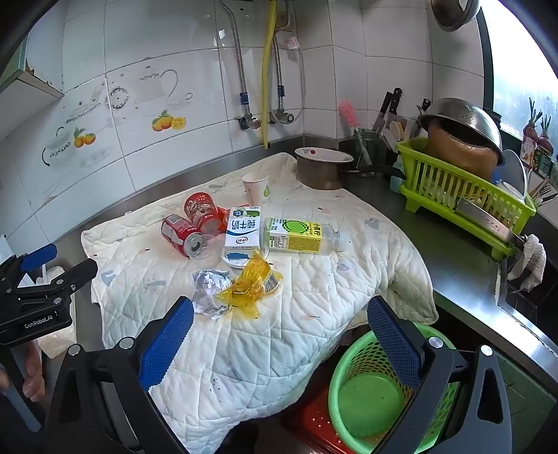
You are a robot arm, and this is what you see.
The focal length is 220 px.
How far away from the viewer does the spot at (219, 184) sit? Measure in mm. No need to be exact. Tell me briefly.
From where the picture was taken, the spot at (219, 184) is about 640 mm away.
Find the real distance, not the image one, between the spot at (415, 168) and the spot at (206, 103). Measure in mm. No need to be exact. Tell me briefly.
The distance of the spot at (415, 168) from the spot at (206, 103) is about 611 mm.
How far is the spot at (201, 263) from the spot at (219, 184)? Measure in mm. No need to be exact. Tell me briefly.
Taking depth into account, the spot at (201, 263) and the spot at (219, 184) are 309 mm apart.
